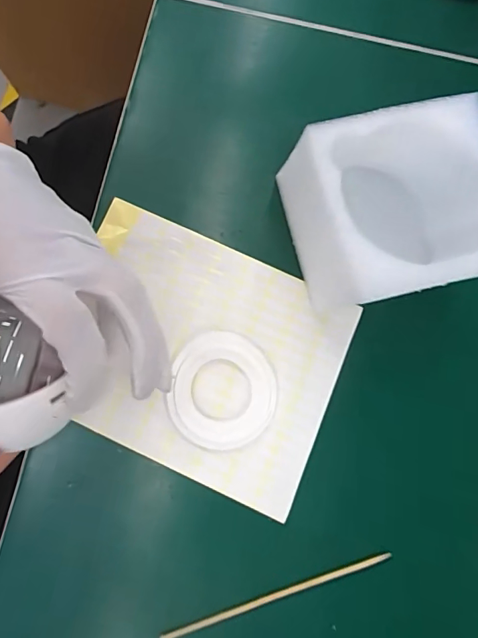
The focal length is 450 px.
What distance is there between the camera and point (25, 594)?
42.1 cm

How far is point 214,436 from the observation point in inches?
12.05

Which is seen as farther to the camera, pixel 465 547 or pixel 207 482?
pixel 465 547

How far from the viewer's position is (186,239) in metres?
0.312

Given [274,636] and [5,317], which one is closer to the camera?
[5,317]

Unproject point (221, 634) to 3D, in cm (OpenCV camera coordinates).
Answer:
(-2.1, 24.5, 41.9)

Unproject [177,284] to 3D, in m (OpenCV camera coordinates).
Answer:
(-0.046, -0.028, 0.310)

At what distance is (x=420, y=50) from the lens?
0.341 m

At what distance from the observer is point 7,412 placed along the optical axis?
7.46 inches

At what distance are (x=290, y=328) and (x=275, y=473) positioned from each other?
0.305 feet

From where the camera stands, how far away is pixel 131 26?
0.608 m

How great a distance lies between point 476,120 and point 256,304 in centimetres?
16.9

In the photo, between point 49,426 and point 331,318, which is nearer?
point 49,426

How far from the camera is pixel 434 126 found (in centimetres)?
24.4

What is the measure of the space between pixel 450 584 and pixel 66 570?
1.026ft

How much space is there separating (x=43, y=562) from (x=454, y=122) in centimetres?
48.0

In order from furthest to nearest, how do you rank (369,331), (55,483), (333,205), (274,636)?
1. (55,483)
2. (274,636)
3. (369,331)
4. (333,205)

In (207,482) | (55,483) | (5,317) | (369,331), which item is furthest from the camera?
(55,483)

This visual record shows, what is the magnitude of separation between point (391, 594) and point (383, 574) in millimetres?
13

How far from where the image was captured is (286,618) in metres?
0.421

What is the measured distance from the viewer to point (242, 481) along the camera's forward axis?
314 millimetres

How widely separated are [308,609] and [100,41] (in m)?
0.754

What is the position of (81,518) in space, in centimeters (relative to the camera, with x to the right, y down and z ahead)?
(-15.6, 18.4, 45.7)
